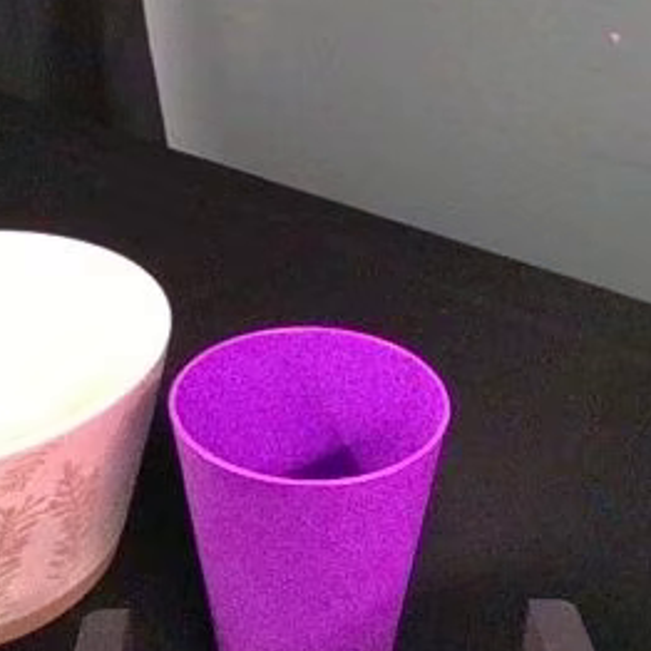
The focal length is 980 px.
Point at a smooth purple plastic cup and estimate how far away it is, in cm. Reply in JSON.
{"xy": [309, 510], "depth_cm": 20.5}
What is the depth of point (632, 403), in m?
0.38
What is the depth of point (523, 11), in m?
0.74
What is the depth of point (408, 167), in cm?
86.9
